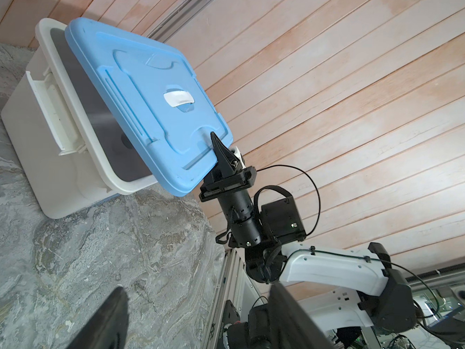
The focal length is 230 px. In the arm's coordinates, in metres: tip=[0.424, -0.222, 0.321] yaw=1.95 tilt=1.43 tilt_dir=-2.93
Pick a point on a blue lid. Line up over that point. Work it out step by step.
Blue lid: pixel (140, 74)
Going straight down, the gripper lands: below the picture
Error right in the picture ≈ -0.033 m
Error up in the picture ≈ 0.287 m
Picture right, in the arm's axes = (cos(yaw), sin(yaw)) = (cos(1.95), sin(1.95)) = (-0.370, 0.929)
Picture up, in the arm's axes = (-sin(yaw), cos(yaw)) = (-0.929, -0.370)
Move = error right · picture right + error up · picture up = -0.033 · (-0.370, 0.929) + 0.287 · (-0.929, -0.370) = (-0.254, -0.137) m
Target = tip + move = (0.424, -0.222) + (-0.254, -0.137) = (0.170, -0.359) m
Distance to move = √((-0.254)² + (-0.137)²) = 0.289 m
Already lined up (within 0.02 m)? 0.289 ≥ 0.02, so no
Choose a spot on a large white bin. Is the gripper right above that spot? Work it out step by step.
Large white bin: pixel (71, 173)
Going straight down, the gripper lands: below the picture
Error right in the picture ≈ -0.021 m
Error up in the picture ≈ 0.187 m
Picture right, in the arm's axes = (cos(yaw), sin(yaw)) = (cos(1.95), sin(1.95)) = (-0.370, 0.929)
Picture up, in the arm's axes = (-sin(yaw), cos(yaw)) = (-0.929, -0.370)
Move = error right · picture right + error up · picture up = -0.021 · (-0.370, 0.929) + 0.187 · (-0.929, -0.370) = (-0.166, -0.089) m
Target = tip + move = (0.424, -0.222) + (-0.166, -0.089) = (0.258, -0.311) m
Distance to move = √((-0.166)² + (-0.089)²) = 0.188 m
Lined up (within 0.02 m)? 0.188 ≥ 0.02, so no
